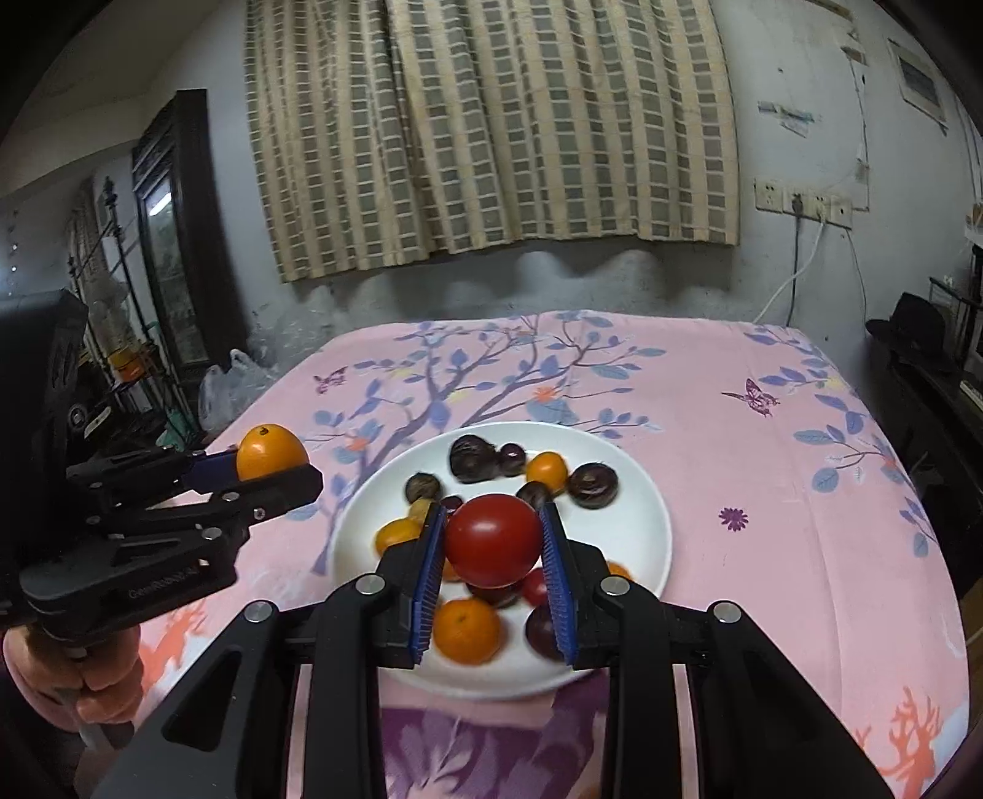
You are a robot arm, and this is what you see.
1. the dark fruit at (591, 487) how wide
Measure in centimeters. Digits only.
4.2
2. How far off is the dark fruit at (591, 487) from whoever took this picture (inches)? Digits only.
11.5
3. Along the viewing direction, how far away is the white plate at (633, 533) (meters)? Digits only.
0.262
